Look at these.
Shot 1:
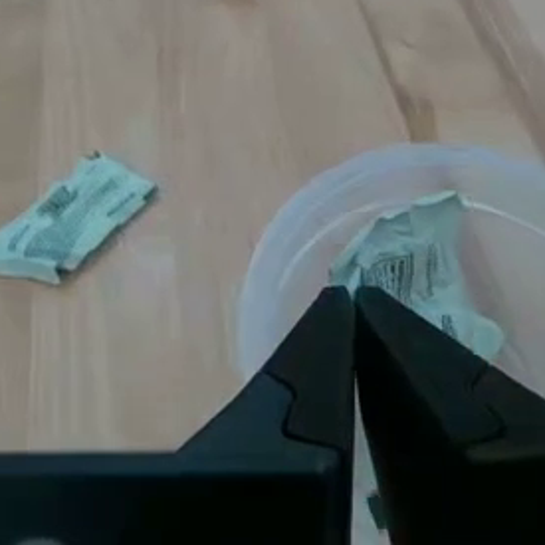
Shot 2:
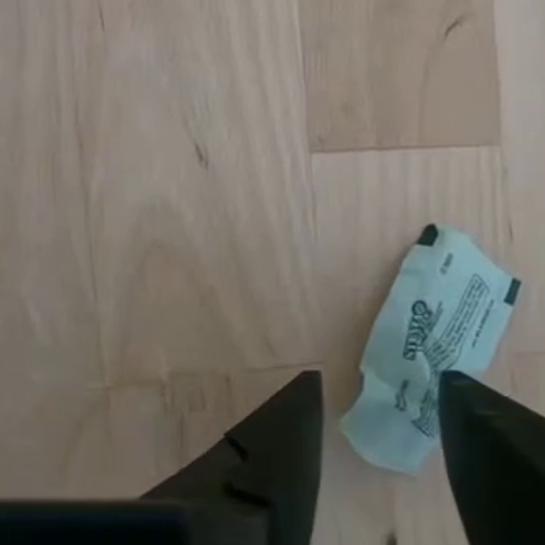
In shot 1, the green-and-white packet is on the left.
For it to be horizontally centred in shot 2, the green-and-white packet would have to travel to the left.
